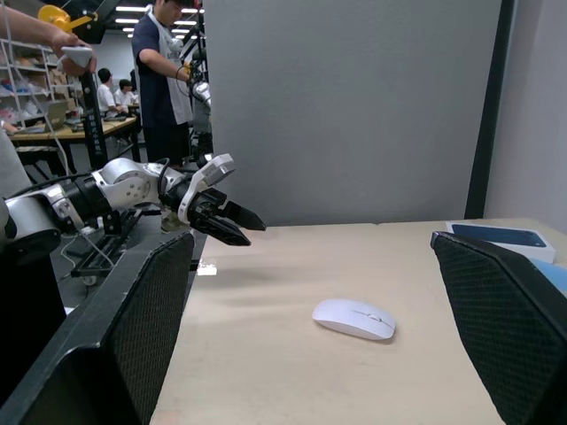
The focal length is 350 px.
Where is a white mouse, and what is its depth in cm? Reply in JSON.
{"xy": [359, 319], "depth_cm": 45.7}
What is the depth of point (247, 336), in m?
0.45
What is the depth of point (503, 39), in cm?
80.6
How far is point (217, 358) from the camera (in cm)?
41.0
